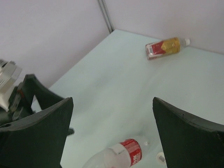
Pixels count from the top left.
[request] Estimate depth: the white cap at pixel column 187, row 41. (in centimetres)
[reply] The camera is 57.9 cm from the white cap at pixel column 187, row 41.
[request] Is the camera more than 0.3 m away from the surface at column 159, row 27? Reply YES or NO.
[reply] YES
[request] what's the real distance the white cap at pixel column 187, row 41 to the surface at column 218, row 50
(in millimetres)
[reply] About 120 mm, straight-line.
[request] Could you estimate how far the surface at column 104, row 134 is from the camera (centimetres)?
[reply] Its depth is about 48.9 cm.
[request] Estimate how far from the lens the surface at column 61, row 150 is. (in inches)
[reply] About 4.7 in.
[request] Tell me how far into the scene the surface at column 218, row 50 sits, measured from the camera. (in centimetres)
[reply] It's about 52.9 cm away.
